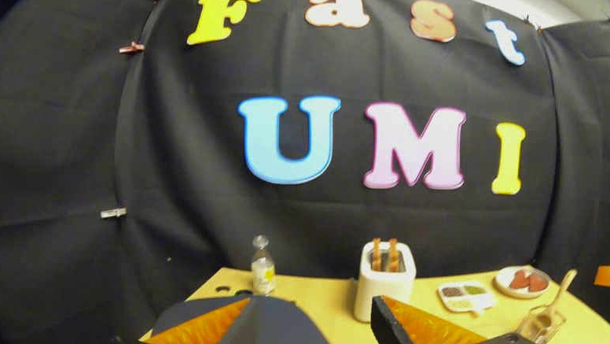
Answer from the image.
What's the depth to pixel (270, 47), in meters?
Around 0.813m
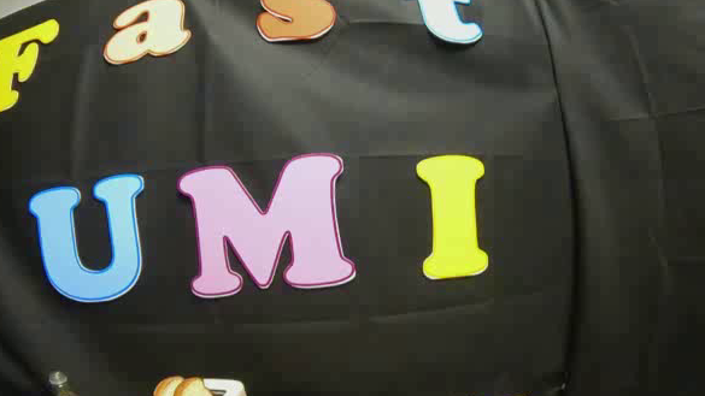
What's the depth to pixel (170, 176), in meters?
Around 0.771m
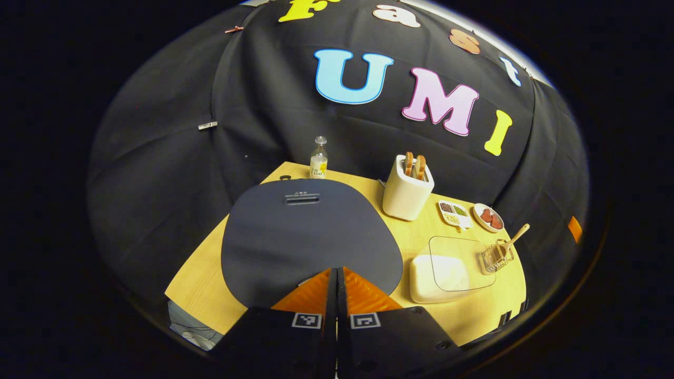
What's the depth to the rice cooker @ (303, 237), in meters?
Around 0.186m
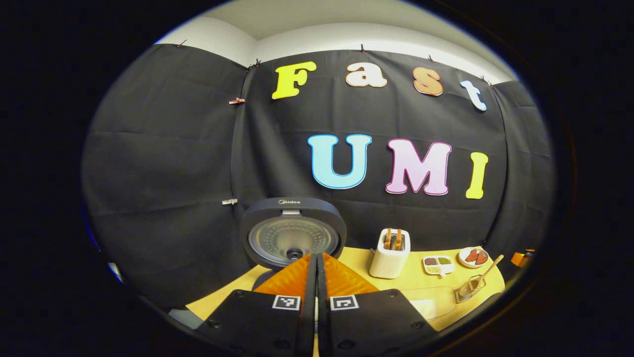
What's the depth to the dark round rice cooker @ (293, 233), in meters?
Around 0.324m
